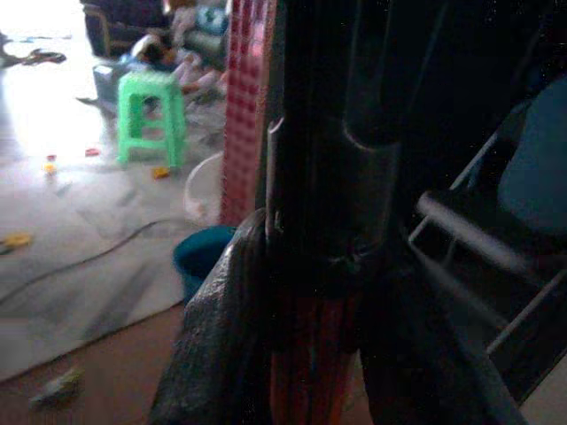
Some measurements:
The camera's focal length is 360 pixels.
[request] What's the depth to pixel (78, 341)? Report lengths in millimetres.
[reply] 973 mm.
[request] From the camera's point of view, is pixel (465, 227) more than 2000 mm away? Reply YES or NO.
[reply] NO.
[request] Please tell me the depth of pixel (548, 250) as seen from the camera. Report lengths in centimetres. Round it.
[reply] 93 cm.
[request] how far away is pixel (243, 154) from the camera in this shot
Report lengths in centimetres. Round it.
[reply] 115 cm.
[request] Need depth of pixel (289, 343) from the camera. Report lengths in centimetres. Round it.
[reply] 7 cm.
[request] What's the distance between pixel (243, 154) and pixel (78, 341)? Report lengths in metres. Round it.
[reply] 0.70 m.
